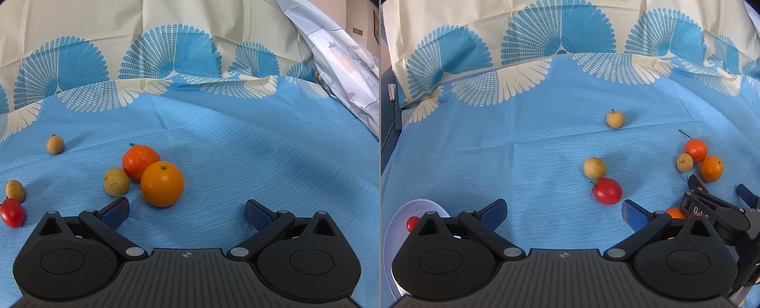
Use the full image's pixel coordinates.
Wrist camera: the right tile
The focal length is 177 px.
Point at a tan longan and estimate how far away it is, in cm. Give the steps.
Position in the image: (594, 167)
Opposite edges: (586, 176), (602, 160)
Span in pixels = sqrt((602 - 586)^2 + (176 - 160)^2) = 23 px
Physical span: about 2.7 cm
Distance = focal length * physical span / span in pixels = 177 * 2.7 / 23 = 20.8 cm
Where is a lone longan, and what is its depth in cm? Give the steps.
Position in the image: (615, 120)
Opposite edges: (606, 115), (624, 124)
Span in pixels = sqrt((624 - 606)^2 + (124 - 115)^2) = 20 px
Physical span: about 2.8 cm
Distance = focal length * physical span / span in pixels = 177 * 2.8 / 20 = 24.8 cm
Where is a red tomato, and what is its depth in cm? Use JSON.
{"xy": [607, 191], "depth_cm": 18.5}
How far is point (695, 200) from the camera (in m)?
0.147
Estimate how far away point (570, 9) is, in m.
0.283
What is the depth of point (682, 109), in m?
0.266
